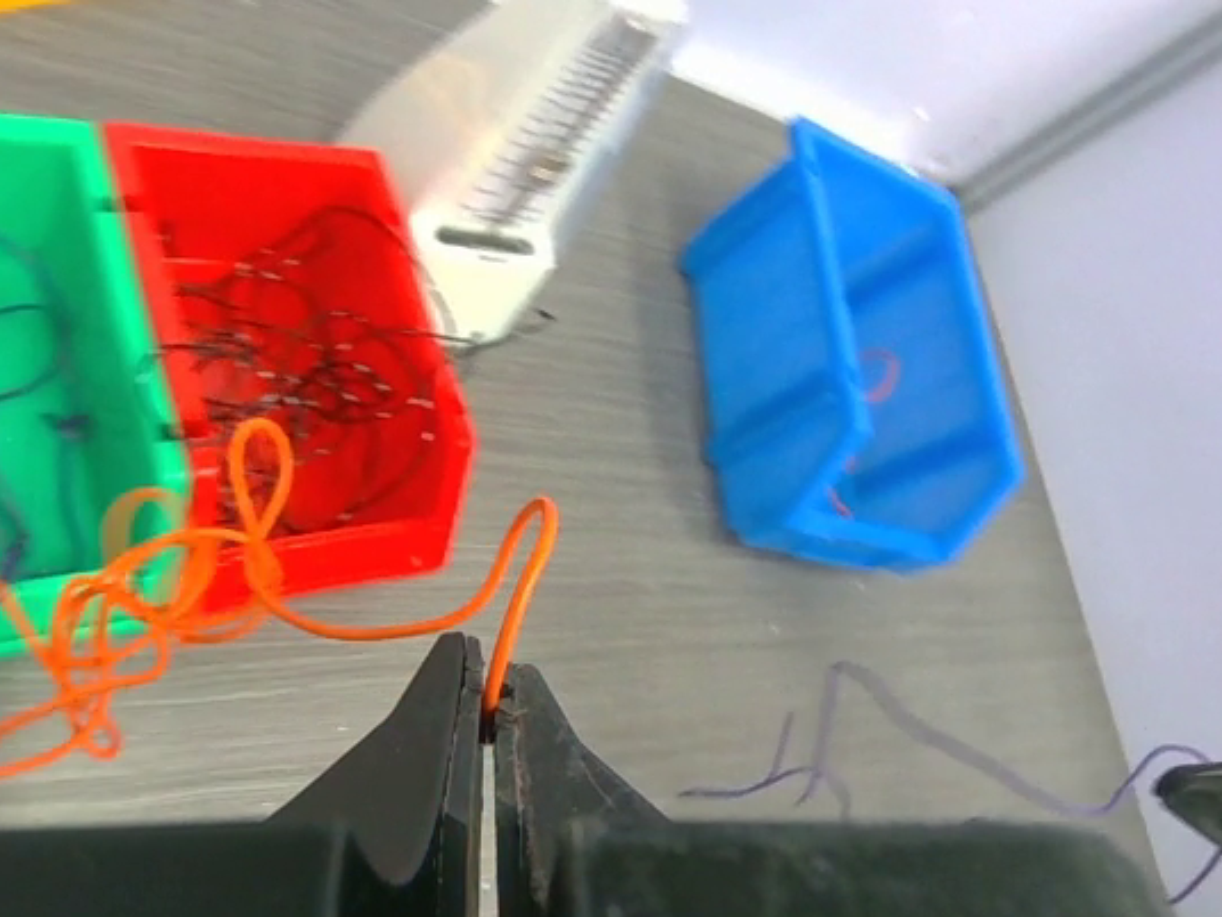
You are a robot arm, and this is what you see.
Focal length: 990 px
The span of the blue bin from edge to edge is 7.1in.
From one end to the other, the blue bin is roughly 10.3in.
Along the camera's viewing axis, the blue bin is 20.3in out.
